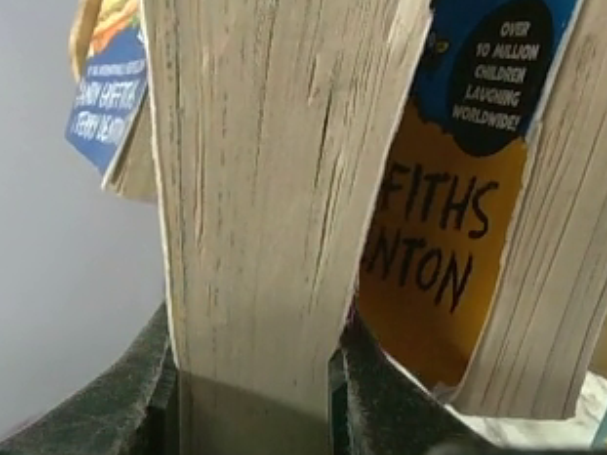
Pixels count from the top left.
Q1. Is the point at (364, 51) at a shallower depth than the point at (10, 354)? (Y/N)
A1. Y

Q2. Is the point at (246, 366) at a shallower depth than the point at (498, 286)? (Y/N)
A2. Y

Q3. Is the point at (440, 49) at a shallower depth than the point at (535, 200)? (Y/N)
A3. N

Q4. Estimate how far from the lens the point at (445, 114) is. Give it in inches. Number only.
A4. 6.1

